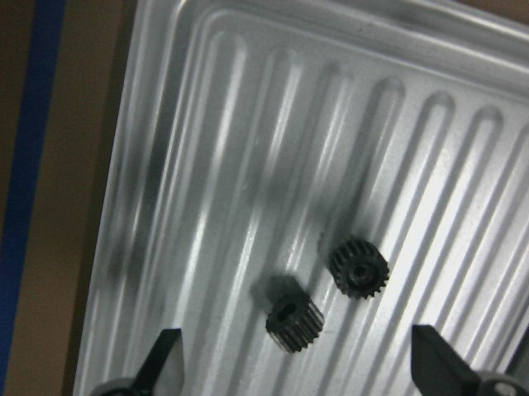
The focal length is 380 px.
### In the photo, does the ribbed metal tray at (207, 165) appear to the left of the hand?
yes

